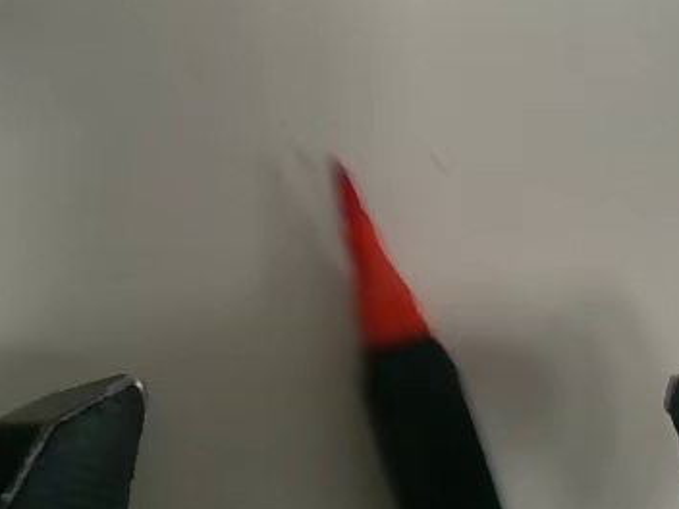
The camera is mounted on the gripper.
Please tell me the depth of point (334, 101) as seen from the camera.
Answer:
12 centimeters
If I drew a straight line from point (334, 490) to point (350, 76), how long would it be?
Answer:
6 centimeters
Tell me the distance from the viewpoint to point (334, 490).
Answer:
10 centimeters
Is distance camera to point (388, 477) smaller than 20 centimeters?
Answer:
Yes
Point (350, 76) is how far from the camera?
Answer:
12 centimeters
